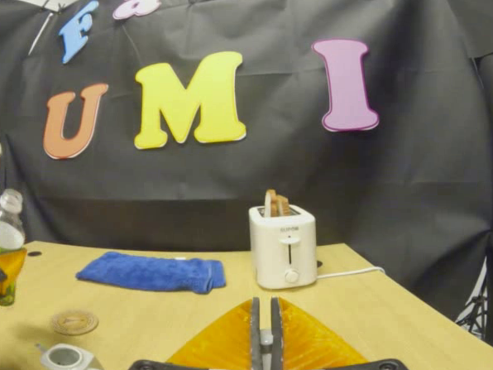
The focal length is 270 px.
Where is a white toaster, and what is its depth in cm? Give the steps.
Location: (282, 234)
Endpoints: (251, 248), (315, 245)
Apparent size = √((315 - 251)² + (248 - 245)²) = 64 px
Physical size ≈ 12.7 cm
Distance from the camera = focal length · physical size / apparent size = 270 · 12.7 / 64 = 53.6 cm
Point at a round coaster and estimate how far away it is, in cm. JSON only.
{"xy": [76, 321], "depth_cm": 35.5}
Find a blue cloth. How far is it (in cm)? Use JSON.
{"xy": [120, 269], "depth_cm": 61.3}
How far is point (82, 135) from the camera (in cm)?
79.9
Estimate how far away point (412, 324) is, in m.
0.339
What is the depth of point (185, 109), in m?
0.760
